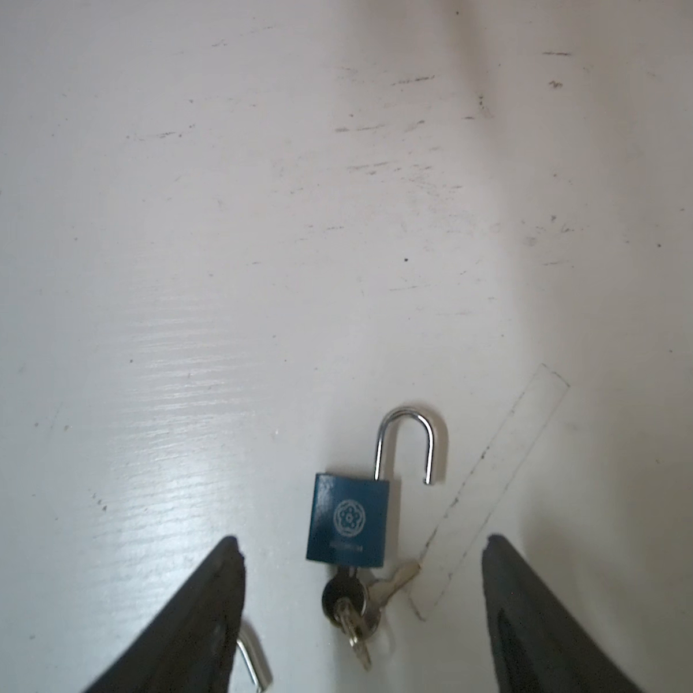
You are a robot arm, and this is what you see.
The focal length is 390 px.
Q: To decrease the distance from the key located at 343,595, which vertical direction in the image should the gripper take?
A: down
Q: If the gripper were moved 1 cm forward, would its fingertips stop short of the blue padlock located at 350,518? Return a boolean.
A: True
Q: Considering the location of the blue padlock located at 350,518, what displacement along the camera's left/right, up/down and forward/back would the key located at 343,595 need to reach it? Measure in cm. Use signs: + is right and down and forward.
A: 0, -2, 0
